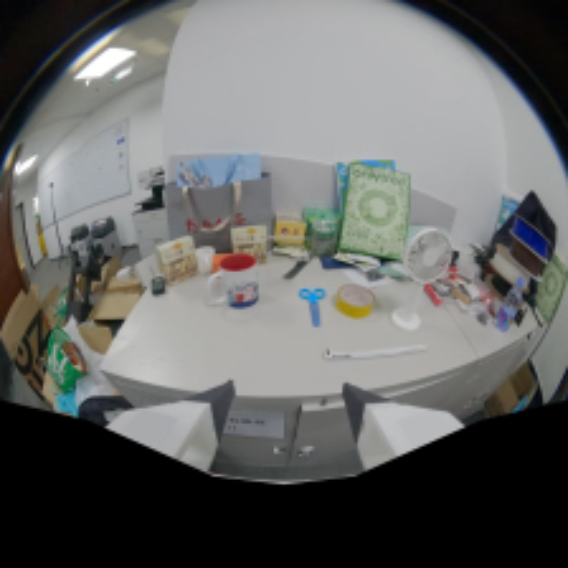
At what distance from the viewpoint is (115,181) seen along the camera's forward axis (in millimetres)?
2151

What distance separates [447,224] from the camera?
0.755 m

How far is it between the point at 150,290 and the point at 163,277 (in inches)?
2.06

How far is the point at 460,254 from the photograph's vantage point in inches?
22.98

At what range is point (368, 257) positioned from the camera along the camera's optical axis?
0.635m

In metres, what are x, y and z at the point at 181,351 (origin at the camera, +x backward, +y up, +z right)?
(-0.372, -0.123, -0.193)

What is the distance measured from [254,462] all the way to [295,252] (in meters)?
0.856

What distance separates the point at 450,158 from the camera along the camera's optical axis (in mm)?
592

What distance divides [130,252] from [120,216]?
0.586m

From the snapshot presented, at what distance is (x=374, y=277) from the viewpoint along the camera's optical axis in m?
0.578

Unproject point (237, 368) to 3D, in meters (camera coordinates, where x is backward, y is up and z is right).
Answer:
(-0.347, -0.139, -0.079)

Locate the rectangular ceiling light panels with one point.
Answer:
(105,64)

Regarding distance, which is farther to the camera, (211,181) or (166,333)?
(211,181)

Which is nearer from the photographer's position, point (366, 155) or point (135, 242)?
point (366, 155)

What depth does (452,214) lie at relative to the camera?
0.725 metres

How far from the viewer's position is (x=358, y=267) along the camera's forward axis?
0.637 meters

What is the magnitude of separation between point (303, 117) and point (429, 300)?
675mm

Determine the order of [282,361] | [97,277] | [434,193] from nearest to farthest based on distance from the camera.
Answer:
[282,361]
[434,193]
[97,277]
